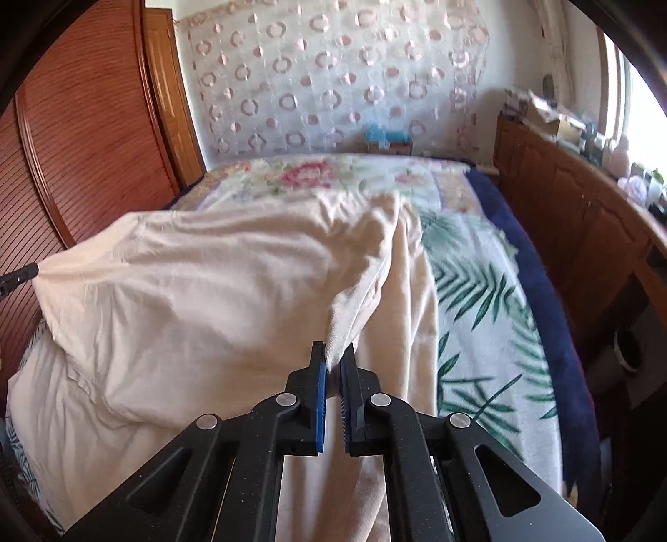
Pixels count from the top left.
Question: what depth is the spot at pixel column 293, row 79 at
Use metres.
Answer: Around 1.379 metres

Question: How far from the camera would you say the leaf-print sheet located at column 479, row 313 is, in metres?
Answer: Around 0.139 metres

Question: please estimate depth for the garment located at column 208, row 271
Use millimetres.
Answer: Around 177 millimetres

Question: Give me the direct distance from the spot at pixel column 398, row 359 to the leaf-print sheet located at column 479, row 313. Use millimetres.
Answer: Around 67 millimetres

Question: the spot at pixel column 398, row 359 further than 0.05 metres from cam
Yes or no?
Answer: Yes

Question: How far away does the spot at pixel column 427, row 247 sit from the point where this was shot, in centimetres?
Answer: Around 18.4 centimetres

